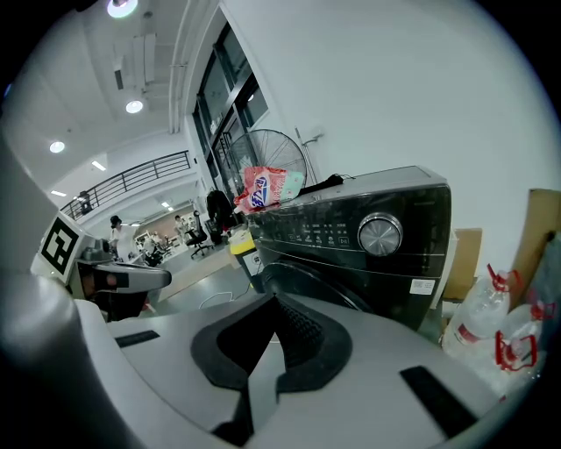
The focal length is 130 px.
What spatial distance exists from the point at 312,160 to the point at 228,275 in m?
1.815

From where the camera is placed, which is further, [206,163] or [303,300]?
[206,163]

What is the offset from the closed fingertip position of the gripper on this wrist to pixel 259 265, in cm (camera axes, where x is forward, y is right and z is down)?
(107.3, -15.2, 29.3)

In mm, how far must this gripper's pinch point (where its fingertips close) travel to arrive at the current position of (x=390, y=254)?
180

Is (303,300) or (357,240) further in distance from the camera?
(357,240)

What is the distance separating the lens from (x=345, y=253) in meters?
0.229

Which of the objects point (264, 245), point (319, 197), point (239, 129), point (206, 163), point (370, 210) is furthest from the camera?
point (206, 163)

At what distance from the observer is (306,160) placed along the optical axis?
3.334ft

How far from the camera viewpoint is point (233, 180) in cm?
276.0

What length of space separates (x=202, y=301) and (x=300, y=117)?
218.5cm

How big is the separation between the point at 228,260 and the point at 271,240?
2146mm

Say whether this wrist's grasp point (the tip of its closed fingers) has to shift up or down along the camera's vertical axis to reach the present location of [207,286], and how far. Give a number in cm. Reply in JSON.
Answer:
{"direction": "down", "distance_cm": 79.7}

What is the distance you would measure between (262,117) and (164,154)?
4738mm

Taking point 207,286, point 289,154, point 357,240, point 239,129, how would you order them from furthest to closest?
point 239,129
point 207,286
point 289,154
point 357,240

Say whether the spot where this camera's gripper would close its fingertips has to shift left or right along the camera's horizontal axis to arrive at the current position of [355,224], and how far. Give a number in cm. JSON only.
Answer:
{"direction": "right", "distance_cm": 13.4}

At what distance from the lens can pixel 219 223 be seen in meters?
3.285

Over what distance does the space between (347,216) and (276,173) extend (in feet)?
1.223

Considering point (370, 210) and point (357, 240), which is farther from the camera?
point (357, 240)

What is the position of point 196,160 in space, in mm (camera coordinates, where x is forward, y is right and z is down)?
(3664, -2637, -2192)

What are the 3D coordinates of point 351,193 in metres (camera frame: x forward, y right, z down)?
(0.195, 0.122, -0.056)

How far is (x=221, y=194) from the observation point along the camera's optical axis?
3.221 meters

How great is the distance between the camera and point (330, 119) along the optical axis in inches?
28.69

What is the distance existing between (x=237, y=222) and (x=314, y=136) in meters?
2.886

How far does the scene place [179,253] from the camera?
3887 millimetres

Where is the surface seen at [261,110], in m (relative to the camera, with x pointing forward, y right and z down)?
(1.572, -0.230, -1.733)

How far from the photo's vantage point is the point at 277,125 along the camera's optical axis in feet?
3.499

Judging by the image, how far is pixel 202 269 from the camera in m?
2.288
